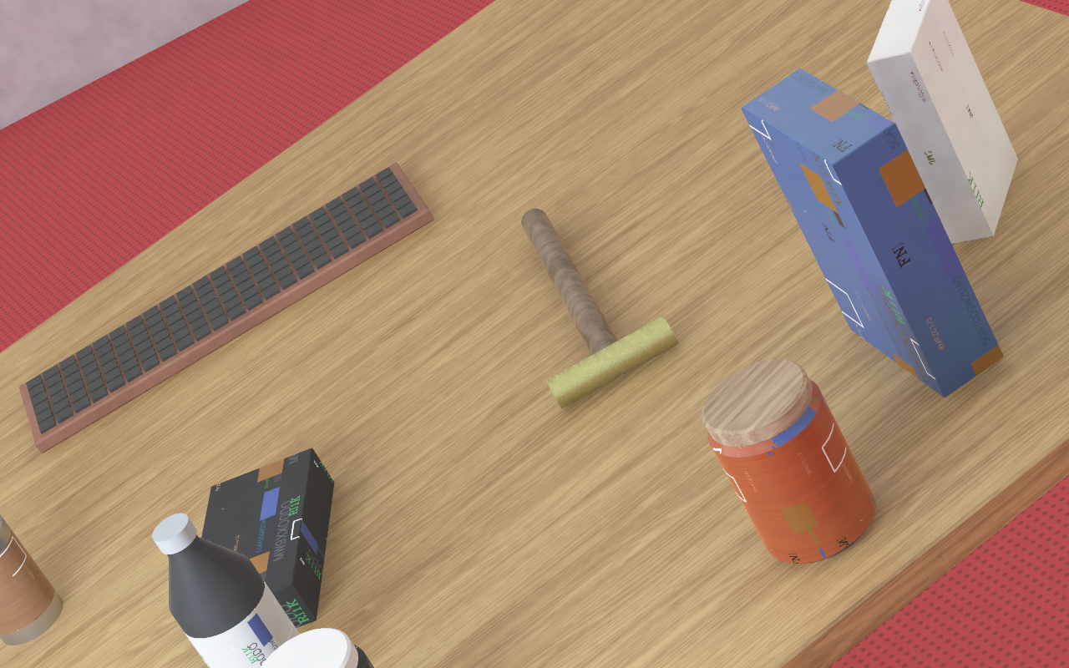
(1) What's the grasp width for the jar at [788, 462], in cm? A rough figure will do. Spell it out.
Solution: eight centimetres
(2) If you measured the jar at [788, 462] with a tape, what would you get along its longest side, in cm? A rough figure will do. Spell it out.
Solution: fifteen centimetres
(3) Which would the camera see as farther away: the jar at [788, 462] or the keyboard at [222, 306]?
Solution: the keyboard
